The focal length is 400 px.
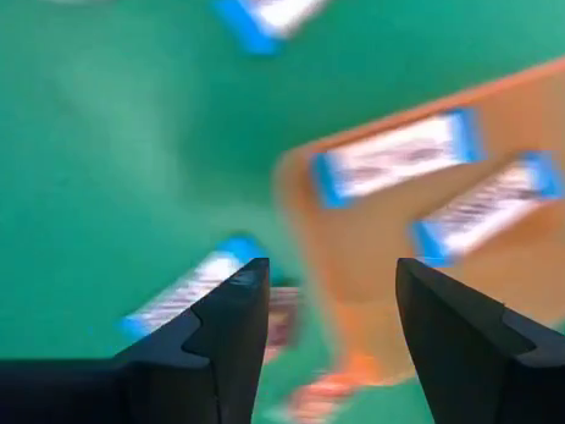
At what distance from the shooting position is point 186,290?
0.803 ft

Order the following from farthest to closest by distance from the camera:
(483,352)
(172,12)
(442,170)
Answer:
1. (442,170)
2. (172,12)
3. (483,352)

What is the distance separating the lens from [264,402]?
0.270 m

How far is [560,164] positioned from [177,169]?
234 mm

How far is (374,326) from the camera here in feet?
0.854

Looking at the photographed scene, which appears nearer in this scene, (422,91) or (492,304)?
(492,304)

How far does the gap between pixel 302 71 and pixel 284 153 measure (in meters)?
0.047

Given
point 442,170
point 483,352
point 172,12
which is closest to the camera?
point 483,352

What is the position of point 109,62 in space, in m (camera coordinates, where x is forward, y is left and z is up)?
(0.218, 0.092, 0.080)

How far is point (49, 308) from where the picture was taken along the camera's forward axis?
9.76 inches

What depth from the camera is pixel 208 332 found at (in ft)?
0.215

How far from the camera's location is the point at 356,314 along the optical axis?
25.8cm

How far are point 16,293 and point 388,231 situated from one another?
22.7 centimetres

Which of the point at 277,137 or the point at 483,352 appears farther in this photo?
the point at 277,137

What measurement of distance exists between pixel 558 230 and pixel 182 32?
25.7cm

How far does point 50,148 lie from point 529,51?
0.280 meters

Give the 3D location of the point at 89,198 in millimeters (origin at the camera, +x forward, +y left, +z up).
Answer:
(234, 110, 8)

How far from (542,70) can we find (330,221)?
15.6 cm

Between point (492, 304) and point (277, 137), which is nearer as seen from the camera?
point (492, 304)

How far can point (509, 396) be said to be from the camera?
59 millimetres

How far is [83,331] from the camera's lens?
0.252m

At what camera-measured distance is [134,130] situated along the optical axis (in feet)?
0.742

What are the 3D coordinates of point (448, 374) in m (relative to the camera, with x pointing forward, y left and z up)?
(0.078, -0.033, -0.033)
